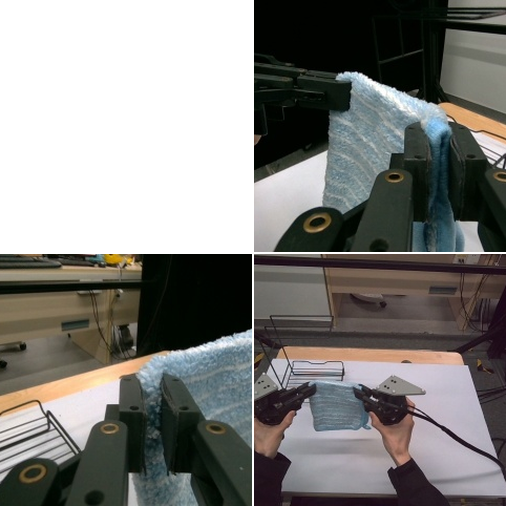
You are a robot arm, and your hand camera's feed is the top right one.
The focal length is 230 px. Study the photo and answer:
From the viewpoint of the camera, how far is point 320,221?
0.06 metres

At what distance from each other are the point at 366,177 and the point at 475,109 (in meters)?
1.65

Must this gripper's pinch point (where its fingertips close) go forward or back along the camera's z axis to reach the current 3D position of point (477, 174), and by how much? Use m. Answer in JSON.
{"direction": "back", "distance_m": 0.038}

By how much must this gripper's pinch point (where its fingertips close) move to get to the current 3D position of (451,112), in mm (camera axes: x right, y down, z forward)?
(174, -43, 510)

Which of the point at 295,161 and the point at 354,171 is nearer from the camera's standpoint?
the point at 354,171

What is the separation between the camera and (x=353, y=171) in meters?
0.19

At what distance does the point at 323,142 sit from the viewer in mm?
1652

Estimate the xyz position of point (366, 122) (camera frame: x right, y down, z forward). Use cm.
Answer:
(-0.9, -0.3, 17.5)

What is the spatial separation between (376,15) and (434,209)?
145.6cm

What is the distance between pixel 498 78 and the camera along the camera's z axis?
143.6cm

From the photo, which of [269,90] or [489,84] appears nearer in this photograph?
[269,90]

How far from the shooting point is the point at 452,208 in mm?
82

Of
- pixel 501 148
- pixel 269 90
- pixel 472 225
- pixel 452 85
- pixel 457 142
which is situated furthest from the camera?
pixel 452 85

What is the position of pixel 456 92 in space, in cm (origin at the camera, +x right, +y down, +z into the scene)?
(62.0, -27.0, 179.0)

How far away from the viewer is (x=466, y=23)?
1174 millimetres

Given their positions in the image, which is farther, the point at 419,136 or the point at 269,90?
the point at 269,90

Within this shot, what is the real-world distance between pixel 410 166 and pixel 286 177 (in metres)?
0.45

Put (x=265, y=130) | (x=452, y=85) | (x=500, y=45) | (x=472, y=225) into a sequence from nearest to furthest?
(x=265, y=130), (x=472, y=225), (x=500, y=45), (x=452, y=85)

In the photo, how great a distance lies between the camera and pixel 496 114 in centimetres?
154.9

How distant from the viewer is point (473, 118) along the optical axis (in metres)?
0.58

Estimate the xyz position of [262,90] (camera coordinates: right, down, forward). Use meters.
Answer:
(-0.078, -0.024, 0.168)

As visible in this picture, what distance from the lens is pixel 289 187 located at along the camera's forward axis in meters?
0.45

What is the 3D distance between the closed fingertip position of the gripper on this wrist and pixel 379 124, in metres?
0.06

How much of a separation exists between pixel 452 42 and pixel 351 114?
1666 millimetres

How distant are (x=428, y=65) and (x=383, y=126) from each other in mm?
1445

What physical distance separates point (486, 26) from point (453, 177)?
123.5 centimetres

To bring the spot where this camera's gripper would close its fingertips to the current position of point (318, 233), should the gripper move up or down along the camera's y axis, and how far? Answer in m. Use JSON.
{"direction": "down", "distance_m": 0.018}
